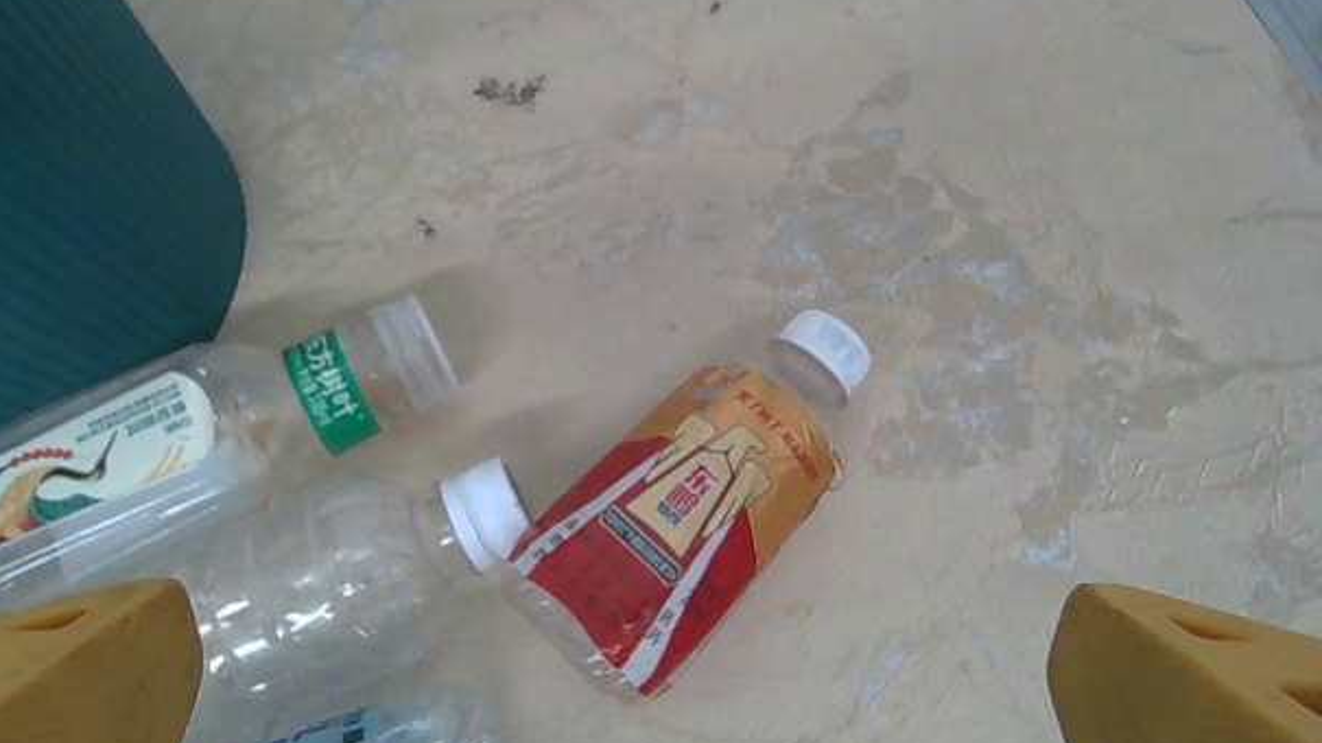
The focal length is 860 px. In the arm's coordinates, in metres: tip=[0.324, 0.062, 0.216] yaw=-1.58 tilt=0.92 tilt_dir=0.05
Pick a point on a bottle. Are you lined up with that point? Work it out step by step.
Bottle: pixel (38, 510)
Spot straight below the gripper: (674, 686)
Offset right in the picture ≈ -0.184 m
Offset up in the picture ≈ 0.046 m
Picture right, in the arm's axes = (cos(yaw), sin(yaw)) = (cos(-1.58), sin(-1.58)) = (-0.009, -1.000)
Picture up, in the arm's axes = (-sin(yaw), cos(yaw)) = (1.000, -0.009)
Move = offset right * picture right + offset up * picture up = -0.184 * (-0.009, -1.000) + 0.046 * (1.000, -0.009) = (0.048, 0.184) m
Goal = tip + move = (0.324, 0.062) + (0.048, 0.184) = (0.372, 0.246) m
Distance to move = sqrt(0.048^2 + 0.184^2) = 0.190 m
Lined up (within 0.02 m)? 0.190 >= 0.02, so no
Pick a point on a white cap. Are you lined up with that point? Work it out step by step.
White cap: pixel (484, 505)
Spot straight below the gripper: (674, 686)
Offset right in the picture ≈ -0.055 m
Offset up in the picture ≈ 0.050 m
Picture right, in the arm's axes = (cos(yaw), sin(yaw)) = (cos(-1.58), sin(-1.58)) = (-0.009, -1.000)
Picture up, in the arm's axes = (-sin(yaw), cos(yaw)) = (1.000, -0.009)
Move = offset right * picture right + offset up * picture up = -0.055 * (-0.009, -1.000) + 0.050 * (1.000, -0.009) = (0.050, 0.055) m
Goal = tip + move = (0.324, 0.062) + (0.050, 0.055) = (0.374, 0.117) m
Distance to move = sqrt(0.050^2 + 0.055^2) = 0.074 m
Lined up (within 0.02 m)? 0.074 >= 0.02, so no
